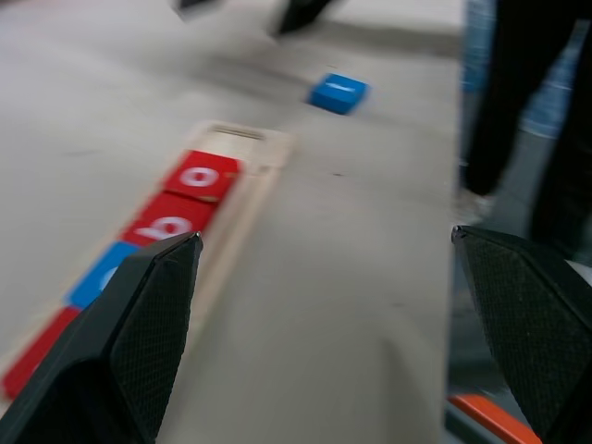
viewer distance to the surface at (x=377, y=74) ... 28 cm
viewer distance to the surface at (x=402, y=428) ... 11 cm
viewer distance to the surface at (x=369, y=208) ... 18 cm
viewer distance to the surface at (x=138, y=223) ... 16 cm
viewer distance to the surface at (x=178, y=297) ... 8 cm
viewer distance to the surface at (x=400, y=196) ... 19 cm
